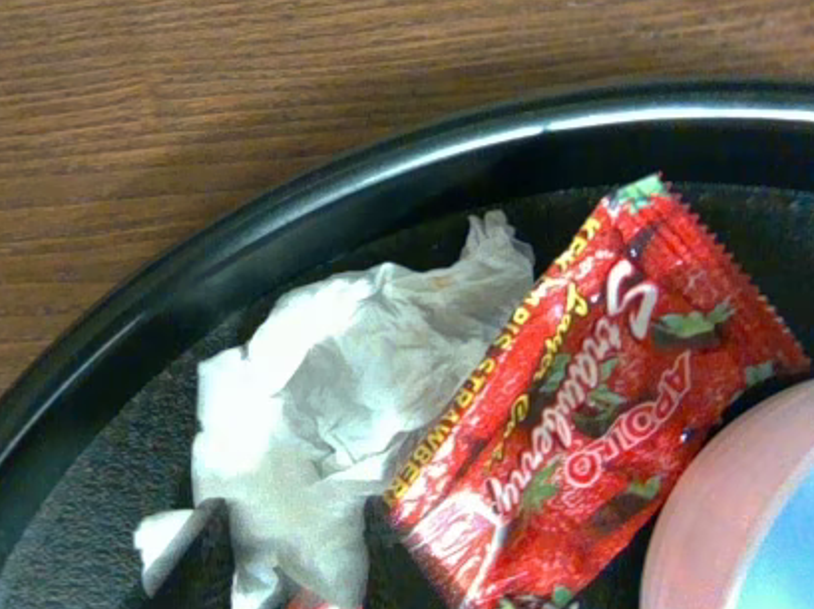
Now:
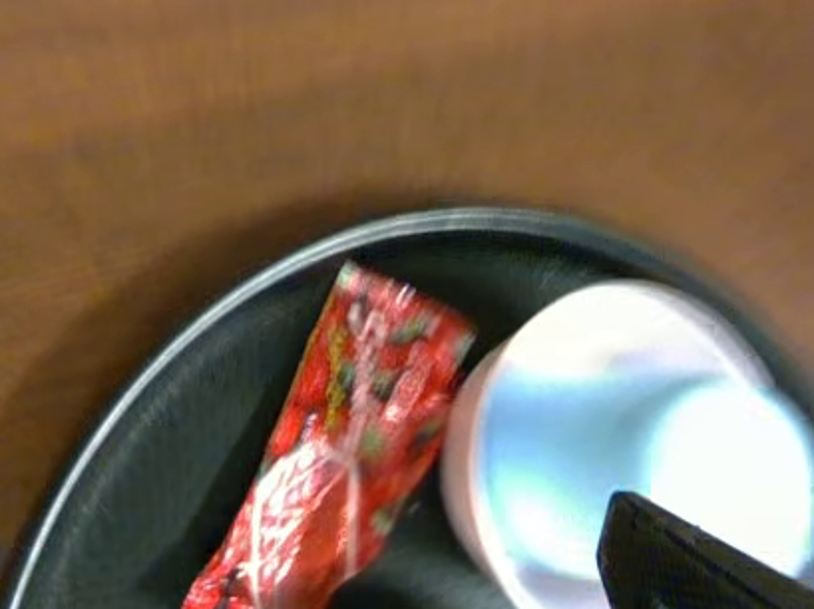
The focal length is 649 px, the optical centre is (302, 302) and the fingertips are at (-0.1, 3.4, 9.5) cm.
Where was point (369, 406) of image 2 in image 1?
[559, 438]
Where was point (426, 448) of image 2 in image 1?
[626, 522]
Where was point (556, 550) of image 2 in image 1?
out of view
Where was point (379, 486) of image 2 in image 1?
[529, 562]
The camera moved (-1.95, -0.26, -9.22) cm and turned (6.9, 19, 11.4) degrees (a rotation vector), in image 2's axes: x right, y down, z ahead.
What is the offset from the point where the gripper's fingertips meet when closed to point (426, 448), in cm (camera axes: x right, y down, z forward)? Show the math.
In image 1: (626, 522)
Lens distortion: small
Without the rotation = (626, 522) rotated by (-6.9, -19, -11.4) degrees = (437, 539)
Parallax in y = 539 - 448 = 91 px
Pixels from centre = 539 - 302 = 237 px
Depth = (focal length * move down - pixels from centre * move ahead) / parallax = (649 * (-0.26) - 237 * (-9.22)) / 91 = (-168.74 - (-2185.14)) / 91 = 2016.4 / 91 = 22.2 cm
Right of the camera = (x - centre x) * depth / focal length = (426 - 302) * 22.2 / 649 = 4.2 cm
Down from the camera = (y - centre y) * depth / focal length = (448 - 302) * 22.2 / 649 = 5.0 cm
Offset = (right, down, depth) - fingertips = (4.2, 5.0, 22.2) - (-0.1, 3.4, 9.5) = (4.3, 1.6, 12.7) cm
Between the fingers? no
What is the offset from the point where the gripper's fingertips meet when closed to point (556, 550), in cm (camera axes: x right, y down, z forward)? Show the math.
In image 1: out of view, so can't triangulate
Estimated depth ~ 21.2 cm
Right of the camera = (x - centre x) * depth / focal length = (556 - 302) * 21.2 / 649 = 8.3 cm
Down from the camera = (y - centre y) * depth / focal length = (550 - 302) * 21.2 / 649 = 8.1 cm
Offset = (right, down, depth) - fingertips = (8.3, 8.1, 21.2) - (-0.1, 3.4, 9.5) = (8.4, 4.7, 11.7) cm
Between the fingers? no
